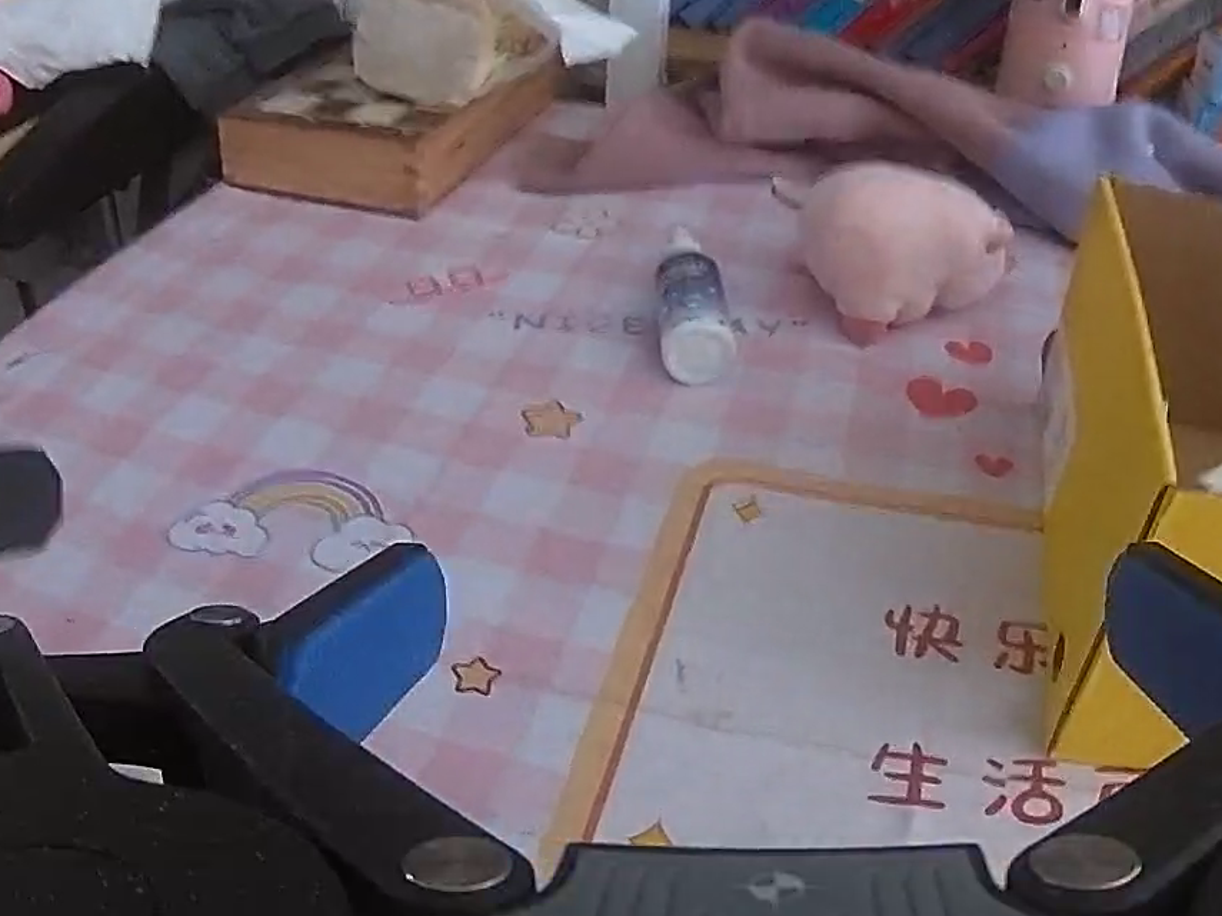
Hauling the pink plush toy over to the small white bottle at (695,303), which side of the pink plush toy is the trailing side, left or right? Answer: Right.
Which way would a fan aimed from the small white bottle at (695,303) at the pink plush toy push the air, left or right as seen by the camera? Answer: Right.
